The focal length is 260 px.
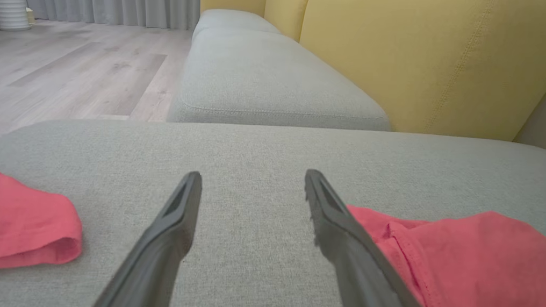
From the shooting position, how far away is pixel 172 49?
92.85 inches

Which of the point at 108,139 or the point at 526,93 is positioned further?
the point at 526,93

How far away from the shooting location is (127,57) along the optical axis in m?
1.984

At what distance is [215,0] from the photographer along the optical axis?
2.506 meters

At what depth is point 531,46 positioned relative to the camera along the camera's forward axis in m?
0.568

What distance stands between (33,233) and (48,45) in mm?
2702

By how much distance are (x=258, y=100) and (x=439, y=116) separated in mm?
434

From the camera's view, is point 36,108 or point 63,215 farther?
point 36,108

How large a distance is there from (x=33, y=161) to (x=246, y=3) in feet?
8.807

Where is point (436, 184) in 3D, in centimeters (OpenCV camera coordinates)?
(20.5, 3.9, 34.3)

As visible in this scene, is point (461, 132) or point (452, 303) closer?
point (452, 303)

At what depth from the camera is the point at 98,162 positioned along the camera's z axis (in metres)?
0.294

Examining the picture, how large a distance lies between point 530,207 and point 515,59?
0.408m

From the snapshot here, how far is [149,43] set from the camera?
246.1cm

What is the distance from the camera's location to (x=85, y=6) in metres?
2.987

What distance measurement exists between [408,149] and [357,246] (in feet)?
1.344

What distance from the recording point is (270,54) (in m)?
0.932

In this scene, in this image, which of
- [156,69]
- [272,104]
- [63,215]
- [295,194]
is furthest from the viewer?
[156,69]

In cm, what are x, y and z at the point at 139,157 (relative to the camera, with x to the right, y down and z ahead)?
(-16.4, 0.5, 31.1)

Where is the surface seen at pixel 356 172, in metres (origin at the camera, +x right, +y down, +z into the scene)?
(0.104, 0.024, 0.339)

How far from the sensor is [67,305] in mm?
162

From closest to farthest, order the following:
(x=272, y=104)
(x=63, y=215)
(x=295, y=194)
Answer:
(x=63, y=215) < (x=295, y=194) < (x=272, y=104)

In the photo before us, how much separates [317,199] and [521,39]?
2.384ft
